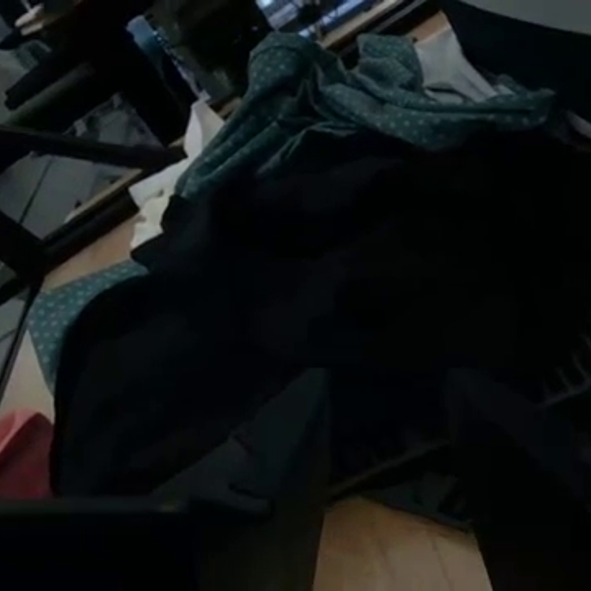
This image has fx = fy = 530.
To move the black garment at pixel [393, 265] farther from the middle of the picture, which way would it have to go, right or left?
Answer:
right
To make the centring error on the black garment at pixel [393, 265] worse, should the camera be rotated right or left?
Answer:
left
